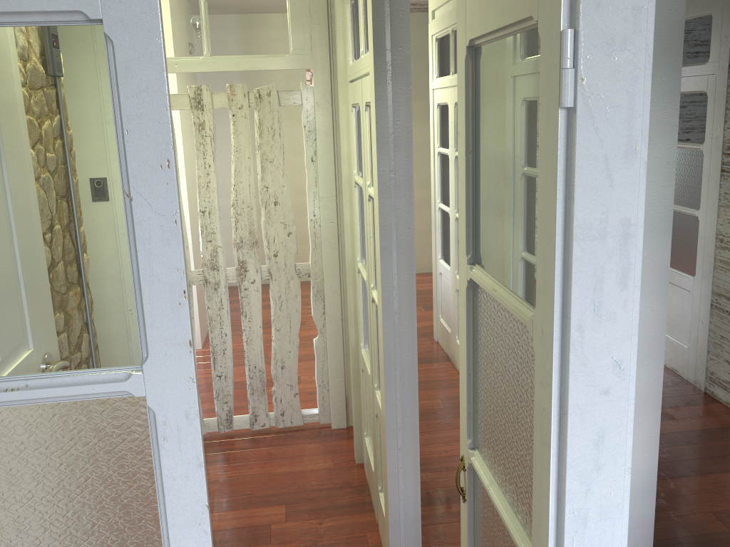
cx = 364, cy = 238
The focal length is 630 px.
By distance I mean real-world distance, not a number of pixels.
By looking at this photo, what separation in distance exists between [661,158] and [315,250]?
2101mm

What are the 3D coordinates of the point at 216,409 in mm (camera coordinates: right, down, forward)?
(-912, 1050, 3875)

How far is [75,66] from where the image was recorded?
0.77 meters

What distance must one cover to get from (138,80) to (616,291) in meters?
0.70

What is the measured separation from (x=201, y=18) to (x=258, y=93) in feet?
1.61

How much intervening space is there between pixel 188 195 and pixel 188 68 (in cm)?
191

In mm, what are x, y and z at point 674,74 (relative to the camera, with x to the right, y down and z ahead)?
(1024, -543, 2091)

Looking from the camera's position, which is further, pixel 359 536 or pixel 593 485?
pixel 359 536

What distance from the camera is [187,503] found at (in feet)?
2.90

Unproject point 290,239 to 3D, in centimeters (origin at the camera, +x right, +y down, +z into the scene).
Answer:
(-44, 1, 373)

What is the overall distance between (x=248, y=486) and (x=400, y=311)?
70.8 inches

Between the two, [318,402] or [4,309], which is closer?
[4,309]

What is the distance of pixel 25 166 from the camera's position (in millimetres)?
785

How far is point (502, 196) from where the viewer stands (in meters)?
1.15

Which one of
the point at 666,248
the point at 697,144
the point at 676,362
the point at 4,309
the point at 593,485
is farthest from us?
the point at 676,362

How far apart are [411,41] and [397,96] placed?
5.36 m

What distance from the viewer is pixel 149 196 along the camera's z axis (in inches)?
31.3

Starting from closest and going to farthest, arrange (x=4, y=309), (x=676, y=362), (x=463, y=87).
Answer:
(x=4, y=309)
(x=463, y=87)
(x=676, y=362)

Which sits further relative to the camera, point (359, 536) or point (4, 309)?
point (359, 536)

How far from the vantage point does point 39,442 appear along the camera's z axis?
85 cm

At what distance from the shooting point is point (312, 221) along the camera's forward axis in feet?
12.2

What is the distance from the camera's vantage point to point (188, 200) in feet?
16.9

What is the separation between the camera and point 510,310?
3.61 feet
